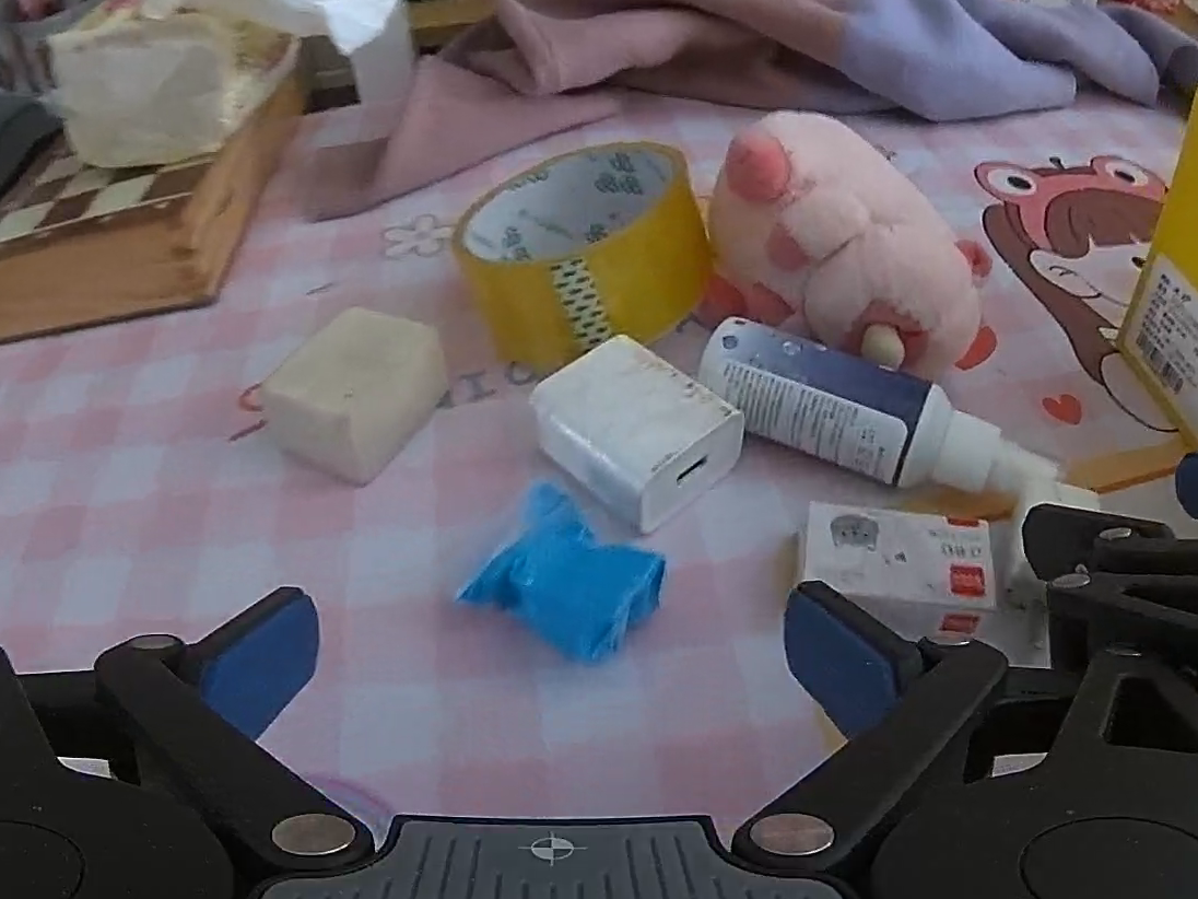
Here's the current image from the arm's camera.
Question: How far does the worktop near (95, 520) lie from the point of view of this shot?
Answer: 25.7 centimeters.

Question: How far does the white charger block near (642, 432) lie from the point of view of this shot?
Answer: 23.6 centimeters.

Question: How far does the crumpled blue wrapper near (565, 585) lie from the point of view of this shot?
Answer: 20.2 centimeters.

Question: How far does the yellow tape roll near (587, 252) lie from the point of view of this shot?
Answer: 25.5 centimeters.

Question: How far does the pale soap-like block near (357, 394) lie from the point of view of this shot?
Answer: 25.1 centimeters.

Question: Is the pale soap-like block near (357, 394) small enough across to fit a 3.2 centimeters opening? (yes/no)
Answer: No.

